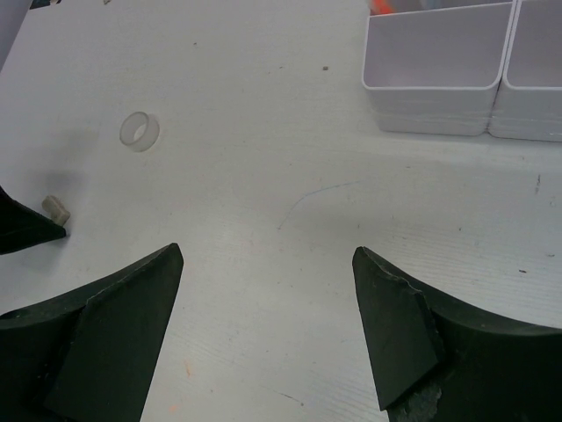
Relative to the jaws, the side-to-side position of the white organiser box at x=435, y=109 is 13 cm right.
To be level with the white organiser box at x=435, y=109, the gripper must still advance 15 cm.
